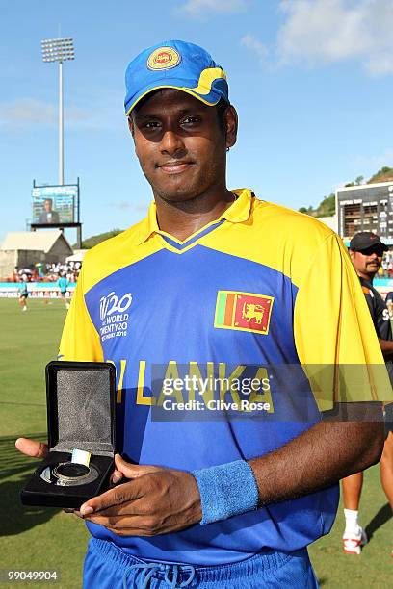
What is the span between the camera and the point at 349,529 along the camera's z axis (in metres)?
4.08

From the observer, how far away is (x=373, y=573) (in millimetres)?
3742

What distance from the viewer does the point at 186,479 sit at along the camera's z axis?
1.37 metres

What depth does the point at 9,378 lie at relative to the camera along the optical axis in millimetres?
9977

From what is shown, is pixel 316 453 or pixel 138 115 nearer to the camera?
pixel 316 453

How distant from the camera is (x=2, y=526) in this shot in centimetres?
425

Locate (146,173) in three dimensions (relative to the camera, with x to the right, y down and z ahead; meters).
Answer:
(-0.15, -0.36, 1.85)

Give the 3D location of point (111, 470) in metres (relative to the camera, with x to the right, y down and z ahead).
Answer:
(-0.19, 0.40, 1.39)

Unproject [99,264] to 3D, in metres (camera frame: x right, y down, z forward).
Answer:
(-0.31, -0.10, 1.97)

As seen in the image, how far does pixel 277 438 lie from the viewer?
63.2 inches

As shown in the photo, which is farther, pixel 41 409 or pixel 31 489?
pixel 41 409

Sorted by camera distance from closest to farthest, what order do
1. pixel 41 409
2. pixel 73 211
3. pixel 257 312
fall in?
pixel 257 312 < pixel 41 409 < pixel 73 211

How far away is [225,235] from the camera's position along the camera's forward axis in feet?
5.72

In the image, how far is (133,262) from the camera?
1862mm

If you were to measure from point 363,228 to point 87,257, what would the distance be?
175 ft

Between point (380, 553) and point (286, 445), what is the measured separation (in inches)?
119

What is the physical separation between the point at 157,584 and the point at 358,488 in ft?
9.53

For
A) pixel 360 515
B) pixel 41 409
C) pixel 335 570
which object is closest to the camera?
pixel 335 570

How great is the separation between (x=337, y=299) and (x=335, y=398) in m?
0.24

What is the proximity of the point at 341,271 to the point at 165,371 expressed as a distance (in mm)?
534

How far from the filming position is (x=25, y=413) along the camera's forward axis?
7.50 m

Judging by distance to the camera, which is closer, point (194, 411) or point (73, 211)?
point (194, 411)

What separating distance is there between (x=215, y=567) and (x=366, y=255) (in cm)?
369
